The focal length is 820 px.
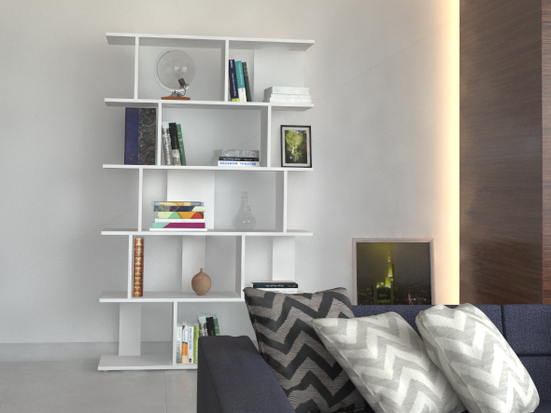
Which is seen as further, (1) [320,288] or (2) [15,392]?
(1) [320,288]

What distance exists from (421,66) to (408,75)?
0.10 meters

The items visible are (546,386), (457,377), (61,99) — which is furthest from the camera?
(61,99)

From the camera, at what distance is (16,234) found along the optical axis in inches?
183

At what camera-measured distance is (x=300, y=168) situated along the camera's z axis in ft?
15.0

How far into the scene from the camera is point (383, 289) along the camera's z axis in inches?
195

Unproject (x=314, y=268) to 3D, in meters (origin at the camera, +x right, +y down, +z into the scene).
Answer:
(0.23, 0.37, 4.92)

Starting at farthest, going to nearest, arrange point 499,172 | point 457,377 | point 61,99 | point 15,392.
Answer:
point 61,99, point 499,172, point 15,392, point 457,377

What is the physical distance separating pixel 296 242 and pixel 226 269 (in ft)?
1.45

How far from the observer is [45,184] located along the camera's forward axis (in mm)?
4667

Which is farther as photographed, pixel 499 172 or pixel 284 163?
pixel 284 163

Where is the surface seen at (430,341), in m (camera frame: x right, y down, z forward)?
(0.46, 0.40, 2.50)

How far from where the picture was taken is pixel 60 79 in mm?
4660

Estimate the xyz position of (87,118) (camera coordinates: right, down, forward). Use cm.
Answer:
(-108, -50, 469)

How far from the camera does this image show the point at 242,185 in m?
4.83

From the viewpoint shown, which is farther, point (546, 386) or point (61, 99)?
point (61, 99)

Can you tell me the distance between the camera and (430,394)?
7.95ft

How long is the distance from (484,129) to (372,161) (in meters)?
0.72

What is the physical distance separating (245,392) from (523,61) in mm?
2663

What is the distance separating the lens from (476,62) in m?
4.63

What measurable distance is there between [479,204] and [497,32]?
953mm

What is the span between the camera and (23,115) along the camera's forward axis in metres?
4.64

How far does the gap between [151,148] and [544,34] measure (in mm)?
2119
